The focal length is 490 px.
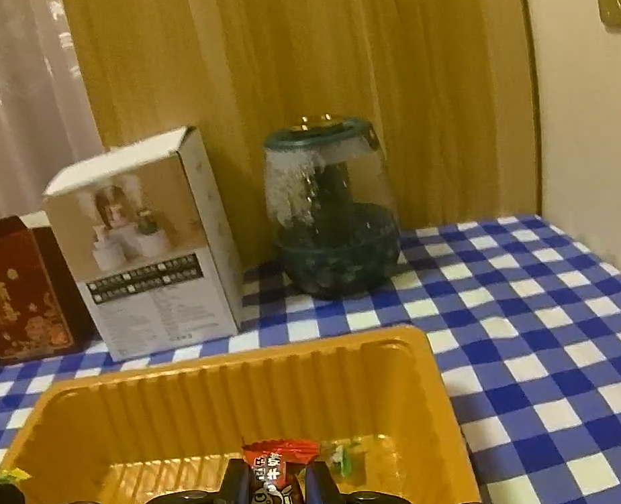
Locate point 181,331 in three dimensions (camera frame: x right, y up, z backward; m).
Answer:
(-0.122, -0.074, -0.461)

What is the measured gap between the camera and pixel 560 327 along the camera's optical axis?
39.1 cm

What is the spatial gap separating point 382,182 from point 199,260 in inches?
7.14

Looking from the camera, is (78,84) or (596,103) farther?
(78,84)

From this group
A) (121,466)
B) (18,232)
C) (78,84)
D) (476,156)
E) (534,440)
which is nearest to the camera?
(534,440)

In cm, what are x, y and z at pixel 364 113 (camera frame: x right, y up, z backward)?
(6.1, 15.8, -55.2)

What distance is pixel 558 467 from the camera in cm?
26.1

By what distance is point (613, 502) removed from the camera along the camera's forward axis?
0.225 metres

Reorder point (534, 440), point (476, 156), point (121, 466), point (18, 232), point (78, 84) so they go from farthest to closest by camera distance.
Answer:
point (78, 84) → point (476, 156) → point (18, 232) → point (121, 466) → point (534, 440)

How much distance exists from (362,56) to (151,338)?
1.224 feet

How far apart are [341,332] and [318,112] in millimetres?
249

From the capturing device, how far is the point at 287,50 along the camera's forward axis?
514mm

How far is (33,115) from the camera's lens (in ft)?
4.191

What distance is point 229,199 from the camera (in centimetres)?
56.3

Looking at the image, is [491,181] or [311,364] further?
[491,181]

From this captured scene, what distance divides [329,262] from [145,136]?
248 millimetres

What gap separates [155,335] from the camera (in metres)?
0.460

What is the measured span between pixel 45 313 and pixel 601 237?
60.7cm

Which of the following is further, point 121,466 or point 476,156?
point 476,156

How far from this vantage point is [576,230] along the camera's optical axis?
546 millimetres

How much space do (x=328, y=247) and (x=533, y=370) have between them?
213 mm

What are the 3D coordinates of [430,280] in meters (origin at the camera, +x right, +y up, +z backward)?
(0.122, -0.026, -0.501)

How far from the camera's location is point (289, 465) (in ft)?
0.413
